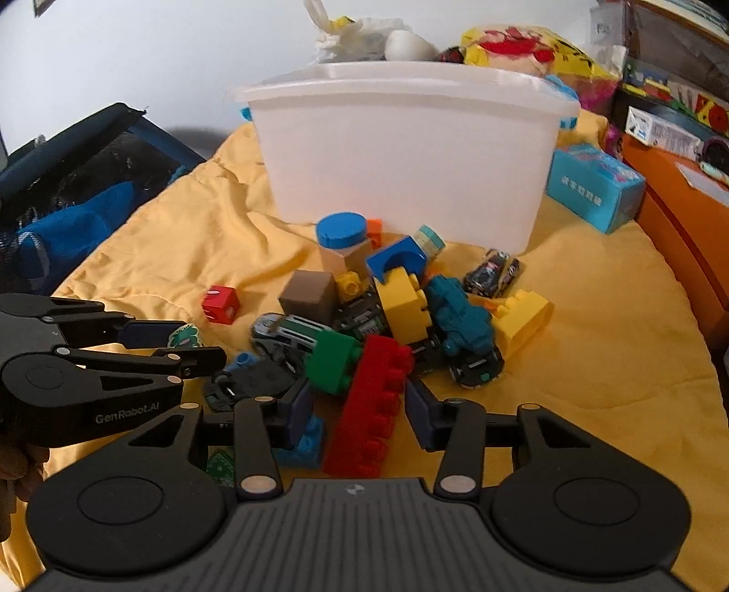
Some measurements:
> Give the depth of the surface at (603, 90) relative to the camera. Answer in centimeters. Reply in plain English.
Around 33.9 cm.
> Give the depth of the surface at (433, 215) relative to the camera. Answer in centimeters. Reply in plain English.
Around 26.7 cm.
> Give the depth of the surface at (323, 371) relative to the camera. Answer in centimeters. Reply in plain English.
Around 16.8 cm.
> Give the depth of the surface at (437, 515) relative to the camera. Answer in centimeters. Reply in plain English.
Around 4.8 cm.
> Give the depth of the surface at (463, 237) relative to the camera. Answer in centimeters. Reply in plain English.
Around 27.4 cm.
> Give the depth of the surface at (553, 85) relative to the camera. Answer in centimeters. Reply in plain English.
Around 21.6 cm.
